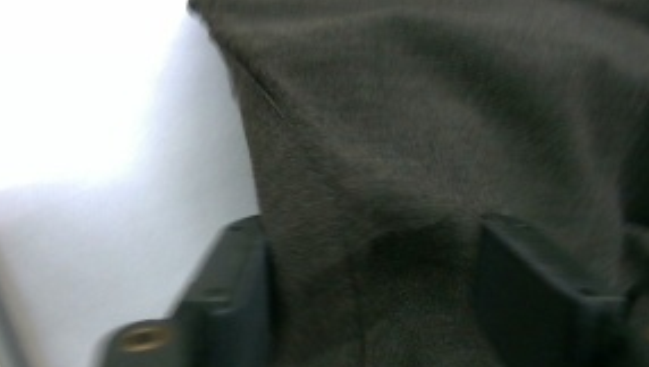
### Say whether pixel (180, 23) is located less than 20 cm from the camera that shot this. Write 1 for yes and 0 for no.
0

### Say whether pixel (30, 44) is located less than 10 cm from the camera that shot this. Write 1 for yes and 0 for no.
0

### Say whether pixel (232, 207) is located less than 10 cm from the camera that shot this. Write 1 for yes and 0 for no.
0

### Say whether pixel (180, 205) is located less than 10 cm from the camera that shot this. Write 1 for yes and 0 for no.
0

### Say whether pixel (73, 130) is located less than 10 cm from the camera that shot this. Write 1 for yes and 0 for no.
0

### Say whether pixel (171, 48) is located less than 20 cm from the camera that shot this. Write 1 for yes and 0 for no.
0

